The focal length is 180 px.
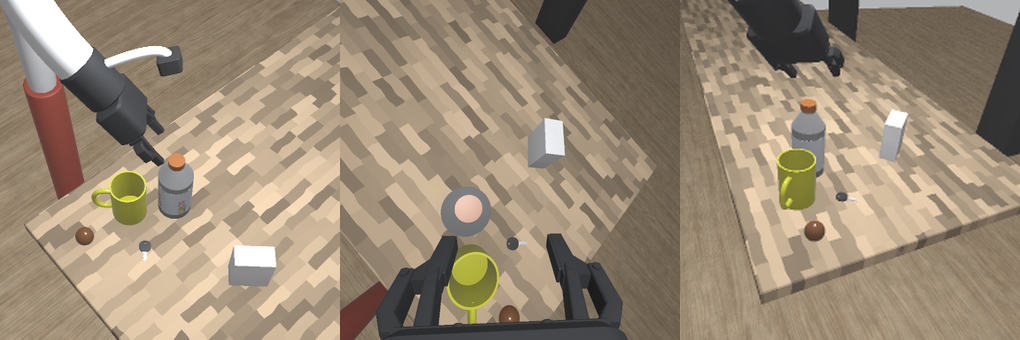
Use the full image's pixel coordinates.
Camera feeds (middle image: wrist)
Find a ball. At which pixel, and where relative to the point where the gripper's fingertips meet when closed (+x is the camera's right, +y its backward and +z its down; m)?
(509, 314), offset (0.004, -0.160, 0.180)

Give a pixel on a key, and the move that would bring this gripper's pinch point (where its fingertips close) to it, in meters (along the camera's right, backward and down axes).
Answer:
(514, 243), offset (0.014, -0.219, 0.089)

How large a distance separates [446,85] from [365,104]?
0.160m

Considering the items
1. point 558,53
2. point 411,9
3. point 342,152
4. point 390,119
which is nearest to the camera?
point 342,152

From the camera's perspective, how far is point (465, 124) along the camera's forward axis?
0.395 meters

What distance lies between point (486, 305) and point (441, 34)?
1.911 ft

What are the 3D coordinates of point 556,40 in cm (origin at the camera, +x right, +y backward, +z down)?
(42.6, -167.3, -117.9)

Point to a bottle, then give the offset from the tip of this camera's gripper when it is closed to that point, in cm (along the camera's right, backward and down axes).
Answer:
(466, 211), offset (-4.3, -6.5, -0.7)

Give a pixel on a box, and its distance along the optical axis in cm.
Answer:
[546,144], 32.9 cm

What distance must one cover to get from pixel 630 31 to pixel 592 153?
2502 mm

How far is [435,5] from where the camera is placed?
0.456 meters

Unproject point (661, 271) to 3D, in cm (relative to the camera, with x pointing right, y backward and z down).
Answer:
(113.5, -137.9, 75.9)

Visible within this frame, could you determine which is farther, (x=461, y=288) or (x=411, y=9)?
(x=411, y=9)

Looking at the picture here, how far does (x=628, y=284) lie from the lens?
1280 millimetres

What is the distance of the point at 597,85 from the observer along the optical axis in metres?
1.713

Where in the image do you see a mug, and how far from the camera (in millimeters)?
(472, 280), 320 millimeters

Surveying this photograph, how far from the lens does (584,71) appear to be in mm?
1719

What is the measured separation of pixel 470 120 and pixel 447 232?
9.12 inches

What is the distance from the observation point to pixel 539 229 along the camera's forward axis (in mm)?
379

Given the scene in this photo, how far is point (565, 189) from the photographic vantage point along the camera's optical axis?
0.419 metres

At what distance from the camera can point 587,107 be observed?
50.2 cm

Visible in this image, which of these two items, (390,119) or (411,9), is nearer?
(390,119)
